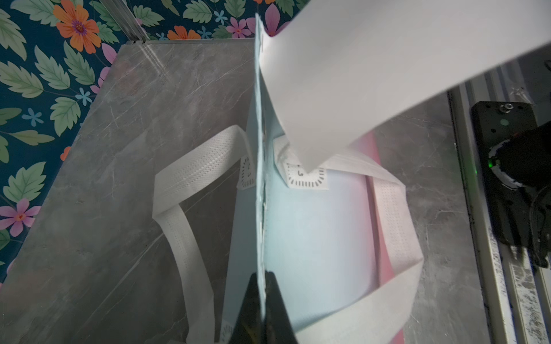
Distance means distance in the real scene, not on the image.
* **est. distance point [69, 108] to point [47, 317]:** 37.7 centimetres
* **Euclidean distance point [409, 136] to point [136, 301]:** 48.5 centimetres
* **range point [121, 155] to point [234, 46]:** 32.3 centimetres
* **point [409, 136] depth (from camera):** 31.4 centimetres
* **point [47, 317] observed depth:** 29.3 centimetres
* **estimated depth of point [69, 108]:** 42.3 centimetres
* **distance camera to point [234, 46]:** 43.6 centimetres
